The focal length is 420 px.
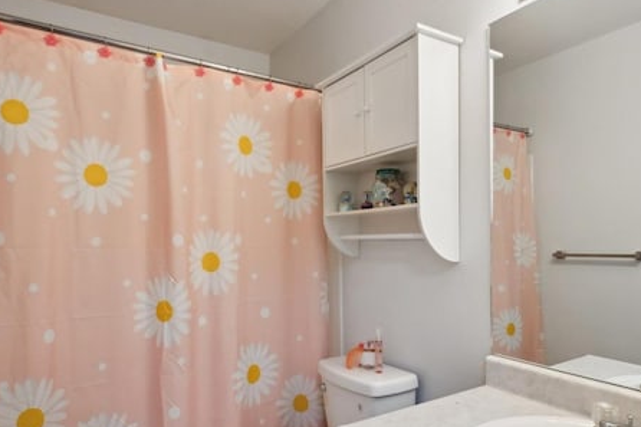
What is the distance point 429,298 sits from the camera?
4.70 ft

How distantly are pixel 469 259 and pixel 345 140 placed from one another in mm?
669

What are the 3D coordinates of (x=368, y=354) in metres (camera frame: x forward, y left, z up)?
(1.56, -0.19, -0.54)

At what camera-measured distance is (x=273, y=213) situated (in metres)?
1.79

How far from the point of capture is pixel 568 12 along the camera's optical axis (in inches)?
42.2

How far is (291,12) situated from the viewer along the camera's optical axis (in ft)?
7.28

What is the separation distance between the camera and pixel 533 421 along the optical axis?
2.90ft

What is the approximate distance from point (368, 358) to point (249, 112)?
1.10 m

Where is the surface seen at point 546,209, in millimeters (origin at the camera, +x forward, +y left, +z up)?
(1108, -636, 12)

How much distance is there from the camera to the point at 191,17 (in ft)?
7.66

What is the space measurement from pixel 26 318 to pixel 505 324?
1.47m

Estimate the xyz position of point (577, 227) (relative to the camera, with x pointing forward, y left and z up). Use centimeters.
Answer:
(103, -68, -4)

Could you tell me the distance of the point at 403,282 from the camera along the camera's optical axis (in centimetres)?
156

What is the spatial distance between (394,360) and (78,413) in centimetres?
110

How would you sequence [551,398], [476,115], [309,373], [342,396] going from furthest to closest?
[309,373] → [342,396] → [476,115] → [551,398]

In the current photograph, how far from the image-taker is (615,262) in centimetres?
94

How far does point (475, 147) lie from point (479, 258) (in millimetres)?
349

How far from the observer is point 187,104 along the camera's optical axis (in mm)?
1665

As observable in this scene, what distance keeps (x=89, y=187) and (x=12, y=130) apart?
0.26m

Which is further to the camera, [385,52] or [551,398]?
[385,52]

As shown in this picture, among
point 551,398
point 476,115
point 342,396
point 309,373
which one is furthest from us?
point 309,373
